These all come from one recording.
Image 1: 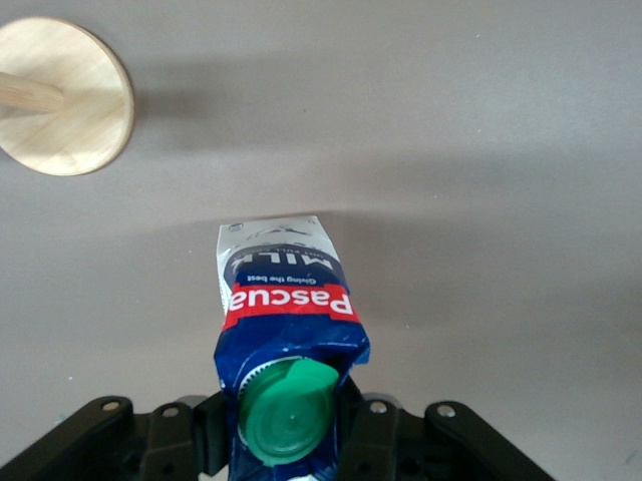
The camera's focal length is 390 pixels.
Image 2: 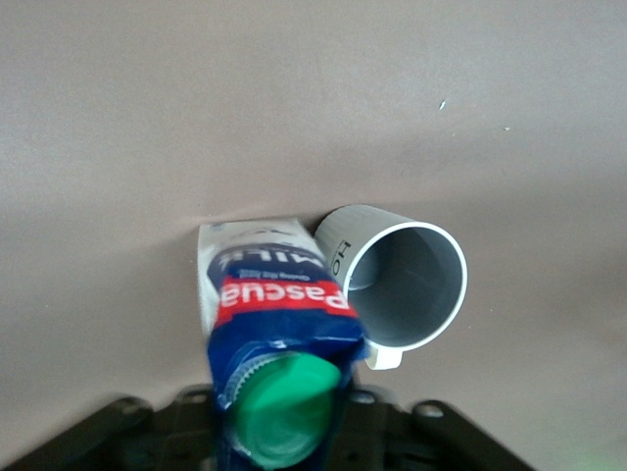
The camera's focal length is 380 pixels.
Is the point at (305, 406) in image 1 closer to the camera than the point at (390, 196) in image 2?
yes
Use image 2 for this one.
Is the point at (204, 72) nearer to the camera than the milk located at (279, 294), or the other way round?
the milk located at (279, 294)
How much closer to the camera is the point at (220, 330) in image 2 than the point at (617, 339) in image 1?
28.0 cm
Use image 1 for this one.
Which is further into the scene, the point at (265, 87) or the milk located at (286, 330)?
the point at (265, 87)
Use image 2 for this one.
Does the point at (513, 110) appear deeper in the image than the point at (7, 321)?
yes
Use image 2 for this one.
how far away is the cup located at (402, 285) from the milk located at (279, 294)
about 17.2 cm
